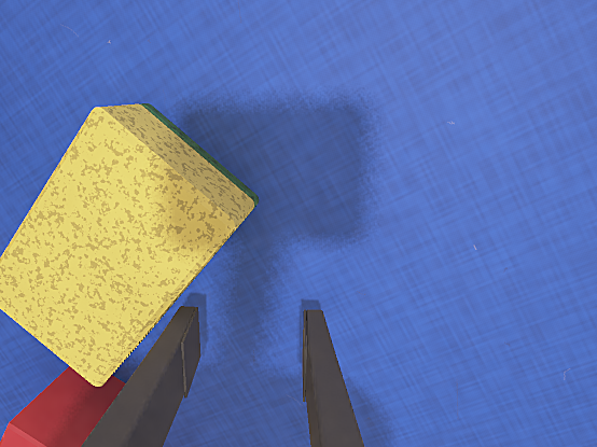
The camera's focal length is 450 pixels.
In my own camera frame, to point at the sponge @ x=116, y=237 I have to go up.
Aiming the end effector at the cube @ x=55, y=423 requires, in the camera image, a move down.
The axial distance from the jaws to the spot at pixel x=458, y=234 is 1.0 centimetres.
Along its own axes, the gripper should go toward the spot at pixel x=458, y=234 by 7.2 centimetres to the right and 3.5 centimetres up.
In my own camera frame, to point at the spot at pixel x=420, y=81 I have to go up.
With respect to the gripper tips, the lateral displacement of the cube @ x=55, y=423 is 7.4 centimetres to the left.
